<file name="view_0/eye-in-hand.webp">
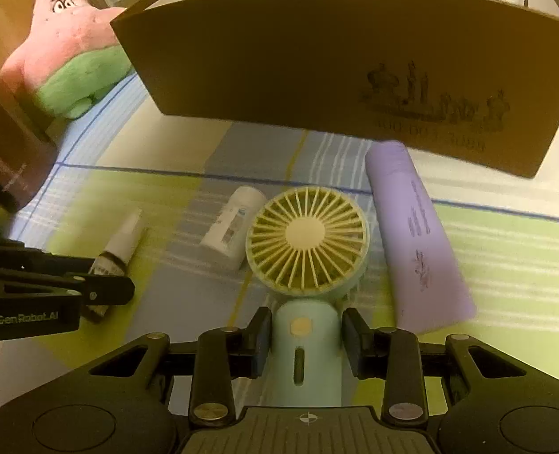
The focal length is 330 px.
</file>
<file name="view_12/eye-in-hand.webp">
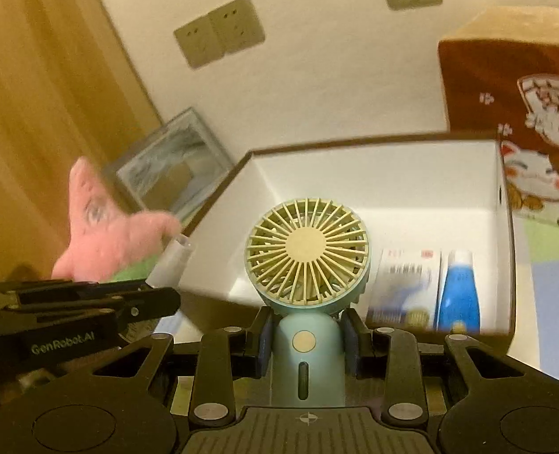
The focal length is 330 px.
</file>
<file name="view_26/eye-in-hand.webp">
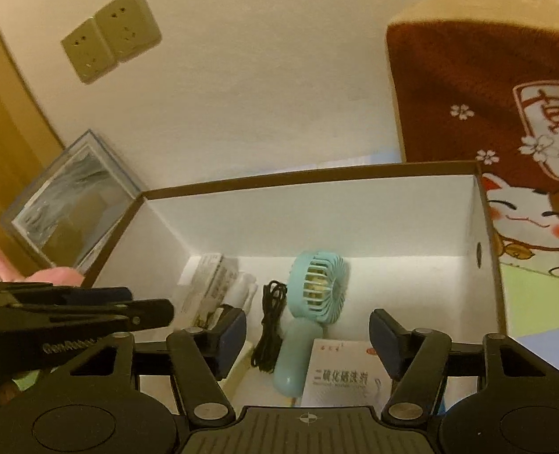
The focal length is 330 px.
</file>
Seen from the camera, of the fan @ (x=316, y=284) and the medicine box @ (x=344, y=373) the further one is the fan.
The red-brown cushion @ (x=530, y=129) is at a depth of 169 millimeters.
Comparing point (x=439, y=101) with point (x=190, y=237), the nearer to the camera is point (x=439, y=101).
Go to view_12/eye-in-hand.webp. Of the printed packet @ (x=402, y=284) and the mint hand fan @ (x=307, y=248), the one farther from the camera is the printed packet.
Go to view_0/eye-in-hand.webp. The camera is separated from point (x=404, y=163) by 183 millimeters.
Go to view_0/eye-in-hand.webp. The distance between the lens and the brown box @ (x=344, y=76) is 188 millimeters.
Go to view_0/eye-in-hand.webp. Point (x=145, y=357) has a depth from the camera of 76 millimeters.
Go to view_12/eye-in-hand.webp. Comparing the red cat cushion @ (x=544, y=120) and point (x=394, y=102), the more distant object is point (x=394, y=102).
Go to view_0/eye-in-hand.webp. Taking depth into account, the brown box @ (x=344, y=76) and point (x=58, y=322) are 208 millimeters apart.
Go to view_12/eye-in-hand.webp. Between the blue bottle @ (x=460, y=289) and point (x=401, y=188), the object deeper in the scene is point (x=401, y=188).
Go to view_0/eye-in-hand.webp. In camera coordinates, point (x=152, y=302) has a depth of 204 millimeters.
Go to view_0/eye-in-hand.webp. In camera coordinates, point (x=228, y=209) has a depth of 198 millimeters.
